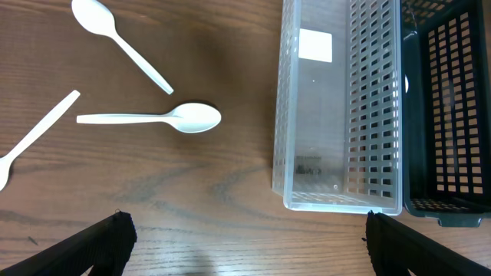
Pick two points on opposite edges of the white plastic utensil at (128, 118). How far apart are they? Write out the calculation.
Real size ~ 16.8 cm
Endpoints: (77, 118), (220, 118)
Size in pixels = 220 - 77 = 143 px
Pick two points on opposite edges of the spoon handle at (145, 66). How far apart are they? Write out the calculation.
Real size ~ 10.0 cm
Endpoints: (114, 35), (171, 92)
Size in pixels = sqrt((171 - 114)**2 + (92 - 35)**2) = 81 px
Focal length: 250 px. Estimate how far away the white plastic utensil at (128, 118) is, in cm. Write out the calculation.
Distance = focal length * real size / size in pixels = 250 * 16.8 / 143 = 29.4 cm
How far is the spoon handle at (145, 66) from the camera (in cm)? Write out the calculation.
Distance = focal length * real size / size in pixels = 250 * 10.0 / 81 = 30.9 cm
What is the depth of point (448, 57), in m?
0.35
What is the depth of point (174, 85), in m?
0.32
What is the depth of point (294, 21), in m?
0.27
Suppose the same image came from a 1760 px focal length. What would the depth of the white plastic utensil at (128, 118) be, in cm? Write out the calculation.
Distance = focal length * real size / size in pixels = 1760 * 16.8 / 143 = 206.8 cm
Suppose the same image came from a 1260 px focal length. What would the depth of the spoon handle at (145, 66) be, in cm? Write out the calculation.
Distance = focal length * real size / size in pixels = 1260 * 10.0 / 81 = 155.6 cm
